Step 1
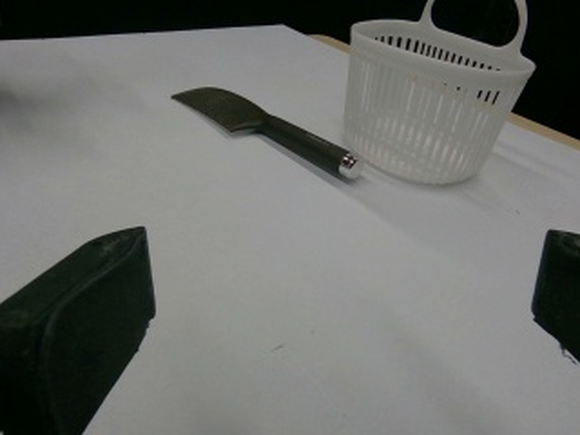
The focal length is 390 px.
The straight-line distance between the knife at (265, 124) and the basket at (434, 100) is 14.8 cm.
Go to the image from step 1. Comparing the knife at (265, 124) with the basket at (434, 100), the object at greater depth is the knife.
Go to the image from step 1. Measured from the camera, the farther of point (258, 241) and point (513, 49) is point (513, 49).
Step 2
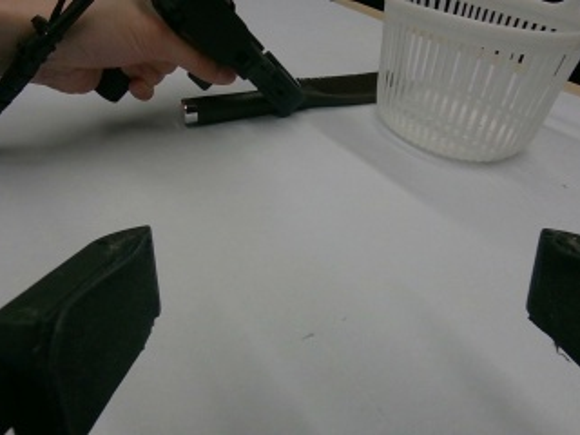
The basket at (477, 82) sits 23.6 cm from the camera.
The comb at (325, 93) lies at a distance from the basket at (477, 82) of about 13.6 cm.
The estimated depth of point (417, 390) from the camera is 15.8 cm.
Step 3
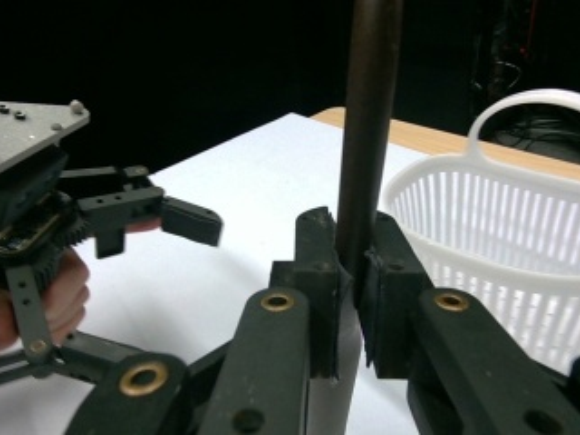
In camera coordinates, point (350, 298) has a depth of 9.3 cm.
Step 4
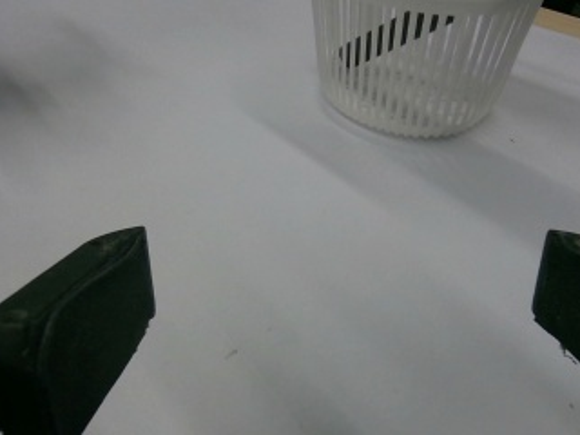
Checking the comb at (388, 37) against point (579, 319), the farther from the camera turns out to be the comb at (388, 37).
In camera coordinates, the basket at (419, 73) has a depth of 21.8 cm.
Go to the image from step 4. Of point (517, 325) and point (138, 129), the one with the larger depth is point (138, 129).
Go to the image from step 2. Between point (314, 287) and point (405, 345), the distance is 5.1 cm.
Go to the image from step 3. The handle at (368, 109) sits 7.7 cm from the camera.
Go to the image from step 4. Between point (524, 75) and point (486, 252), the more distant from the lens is point (524, 75).
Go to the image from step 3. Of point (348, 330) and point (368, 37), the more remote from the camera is point (348, 330).
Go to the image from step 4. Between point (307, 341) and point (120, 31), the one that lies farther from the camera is point (120, 31).
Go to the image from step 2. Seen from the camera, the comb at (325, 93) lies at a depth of 34.0 cm.
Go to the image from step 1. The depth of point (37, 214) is 24.3 cm.
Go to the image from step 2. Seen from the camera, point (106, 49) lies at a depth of 23.8 cm.
